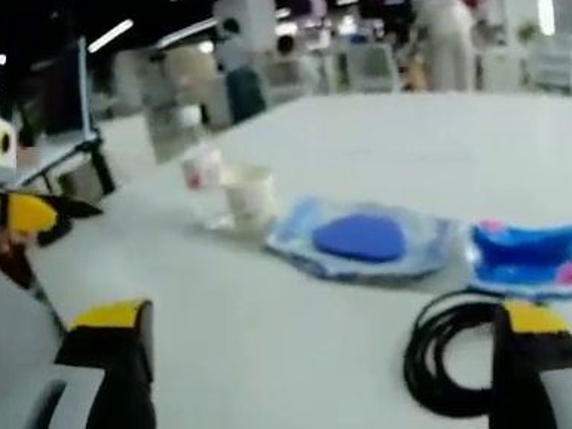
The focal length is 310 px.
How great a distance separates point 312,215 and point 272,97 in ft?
9.23

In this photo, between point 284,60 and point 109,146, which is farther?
point 284,60

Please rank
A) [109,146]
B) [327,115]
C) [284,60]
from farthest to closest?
[284,60], [109,146], [327,115]

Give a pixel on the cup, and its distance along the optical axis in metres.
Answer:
(248, 198), 0.389 metres

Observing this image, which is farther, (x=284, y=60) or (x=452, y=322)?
(x=284, y=60)

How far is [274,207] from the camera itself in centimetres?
41.7

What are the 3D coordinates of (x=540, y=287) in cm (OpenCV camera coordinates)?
(23.1, 7.9, 21.9)

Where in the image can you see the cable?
[452, 354]

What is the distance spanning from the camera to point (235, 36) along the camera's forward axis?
3.34 metres

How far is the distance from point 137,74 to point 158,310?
550.5 cm

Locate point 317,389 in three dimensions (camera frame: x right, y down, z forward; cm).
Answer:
(2.0, 13.6, 21.6)

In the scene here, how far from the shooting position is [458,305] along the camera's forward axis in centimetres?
23.6

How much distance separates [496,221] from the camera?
32.4 cm

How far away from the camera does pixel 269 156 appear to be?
2.280 ft

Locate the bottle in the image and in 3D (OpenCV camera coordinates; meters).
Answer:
(201, 168), at (-0.115, -0.060, 0.415)

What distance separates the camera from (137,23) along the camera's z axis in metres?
4.50

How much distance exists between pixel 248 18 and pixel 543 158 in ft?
17.09

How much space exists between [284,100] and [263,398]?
9.755ft

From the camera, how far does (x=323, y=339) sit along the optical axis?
0.26 meters

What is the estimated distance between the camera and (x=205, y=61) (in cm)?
454.9
